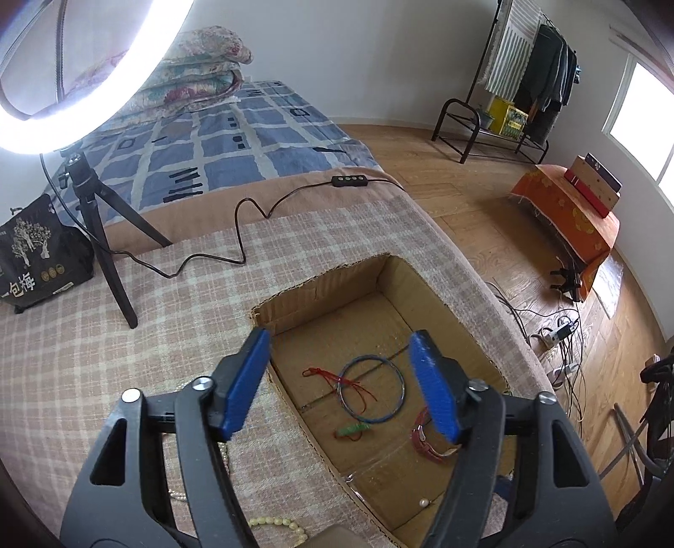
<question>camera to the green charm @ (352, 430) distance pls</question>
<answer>roughly 208 mm</answer>
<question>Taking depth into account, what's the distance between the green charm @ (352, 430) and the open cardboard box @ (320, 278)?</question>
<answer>roughly 150 mm</answer>
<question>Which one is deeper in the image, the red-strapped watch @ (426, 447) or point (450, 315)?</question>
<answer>point (450, 315)</answer>
